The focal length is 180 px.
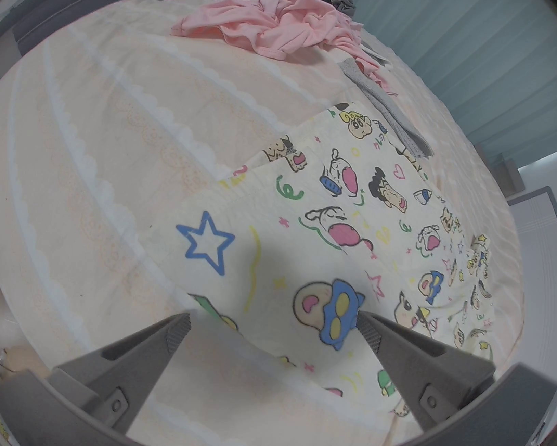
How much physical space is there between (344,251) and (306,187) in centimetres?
5.4

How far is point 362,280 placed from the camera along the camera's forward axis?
0.12m

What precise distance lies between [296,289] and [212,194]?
67 millimetres

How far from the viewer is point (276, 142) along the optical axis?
5.80 inches

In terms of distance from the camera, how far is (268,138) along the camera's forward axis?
153mm

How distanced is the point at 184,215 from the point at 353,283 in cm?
10.8

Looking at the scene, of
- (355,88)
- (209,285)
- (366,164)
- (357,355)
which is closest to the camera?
(209,285)

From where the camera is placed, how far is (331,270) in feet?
0.34

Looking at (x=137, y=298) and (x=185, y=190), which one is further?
(x=185, y=190)

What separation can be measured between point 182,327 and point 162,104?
0.18 metres

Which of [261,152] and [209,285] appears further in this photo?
[261,152]

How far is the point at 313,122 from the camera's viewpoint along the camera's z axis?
171mm

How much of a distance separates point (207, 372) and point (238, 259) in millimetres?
84

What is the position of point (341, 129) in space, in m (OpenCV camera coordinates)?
(0.073, -0.108, 0.185)

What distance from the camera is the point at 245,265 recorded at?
0.271 feet

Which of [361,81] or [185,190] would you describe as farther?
[361,81]

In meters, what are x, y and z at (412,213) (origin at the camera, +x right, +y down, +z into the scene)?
(0.168, -0.014, 0.192)

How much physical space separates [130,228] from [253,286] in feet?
0.30

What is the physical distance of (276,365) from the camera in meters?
0.10

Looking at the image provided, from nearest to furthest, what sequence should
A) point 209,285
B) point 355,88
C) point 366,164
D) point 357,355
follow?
point 209,285 → point 357,355 → point 366,164 → point 355,88

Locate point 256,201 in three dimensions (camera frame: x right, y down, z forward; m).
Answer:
(-0.012, -0.013, 0.101)

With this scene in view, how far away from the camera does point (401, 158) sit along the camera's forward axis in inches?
8.21

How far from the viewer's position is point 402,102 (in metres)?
0.31
